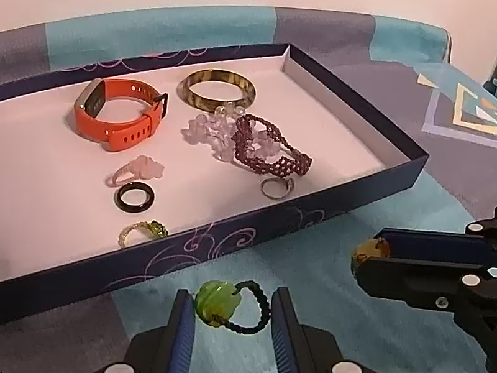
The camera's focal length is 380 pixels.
Input: At the same range, which of the orange watch or the green bead at <215, 302> would return more points to a depth camera?
Output: the orange watch
Input: Looking from the camera, should the label 'the green bead at <215, 302> is on the left of the orange watch' be rejected?
Output: yes
Input: If the green bead at <215, 302> got shoved away from the orange watch, would it move to the right from the camera's view?
Output: yes
Input: Suppose the right arm holds the green bead at <215, 302> and the left arm holds the orange watch, each across its width. Which arm has its fingers farther apart, left arm or right arm?
Output: left arm
Input: Which has less clearance from the photo's bottom edge, the green bead at <215, 302> or the orange watch?
Output: the green bead
